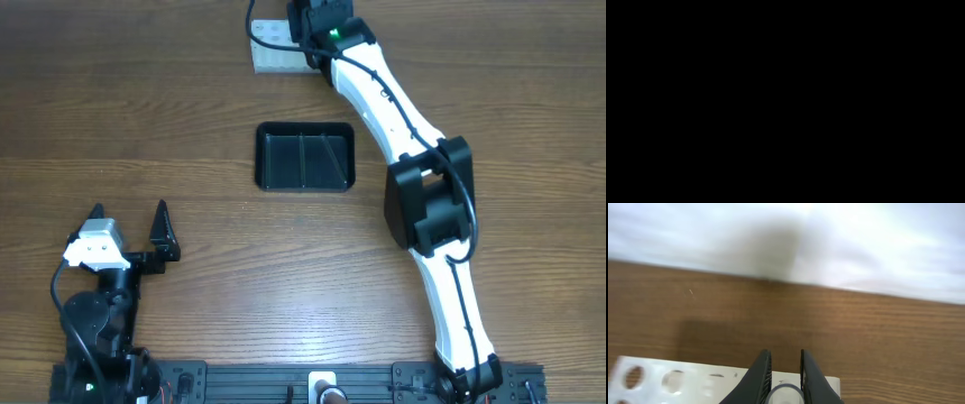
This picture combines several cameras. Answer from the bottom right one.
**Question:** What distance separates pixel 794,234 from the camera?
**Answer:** 21.4cm.

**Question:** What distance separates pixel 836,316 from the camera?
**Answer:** 27.9cm.

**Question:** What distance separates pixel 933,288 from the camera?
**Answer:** 28.4cm.

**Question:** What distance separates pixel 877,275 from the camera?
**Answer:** 26.7cm.

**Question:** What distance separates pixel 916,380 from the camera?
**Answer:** 25.1cm.

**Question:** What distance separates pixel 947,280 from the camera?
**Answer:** 26.3cm.

